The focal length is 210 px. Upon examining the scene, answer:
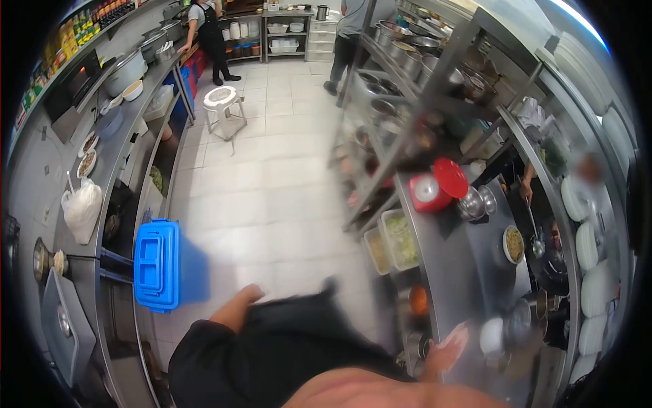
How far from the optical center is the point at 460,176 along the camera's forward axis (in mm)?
655

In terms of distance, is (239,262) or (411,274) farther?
(239,262)

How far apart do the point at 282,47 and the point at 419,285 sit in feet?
11.494

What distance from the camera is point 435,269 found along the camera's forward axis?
66.7 cm

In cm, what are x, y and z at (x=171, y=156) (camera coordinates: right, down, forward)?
(-145.9, -45.3, 156.2)

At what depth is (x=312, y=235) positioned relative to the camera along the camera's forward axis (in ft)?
4.931

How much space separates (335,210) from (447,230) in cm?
99.8

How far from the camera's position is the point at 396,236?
1039 millimetres

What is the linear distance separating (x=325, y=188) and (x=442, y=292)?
1.320 m

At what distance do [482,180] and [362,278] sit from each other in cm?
99.9

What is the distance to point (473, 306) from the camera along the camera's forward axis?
1.971ft

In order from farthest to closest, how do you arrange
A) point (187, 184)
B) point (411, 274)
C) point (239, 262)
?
point (187, 184), point (239, 262), point (411, 274)

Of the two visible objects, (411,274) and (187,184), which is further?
(187,184)

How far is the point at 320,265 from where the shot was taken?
1.416m

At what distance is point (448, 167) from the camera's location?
0.670 m

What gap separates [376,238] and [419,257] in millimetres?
659

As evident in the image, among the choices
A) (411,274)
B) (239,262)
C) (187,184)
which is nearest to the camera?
(411,274)

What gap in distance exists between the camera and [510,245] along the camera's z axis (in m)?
0.704

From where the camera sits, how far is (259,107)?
7.231 feet

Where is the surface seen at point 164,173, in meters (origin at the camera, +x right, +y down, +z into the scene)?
(-1.438, -0.266, 1.451)

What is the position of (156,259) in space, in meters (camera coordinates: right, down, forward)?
(-0.820, 0.272, 0.742)

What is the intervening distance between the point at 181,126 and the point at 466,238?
2.499 metres
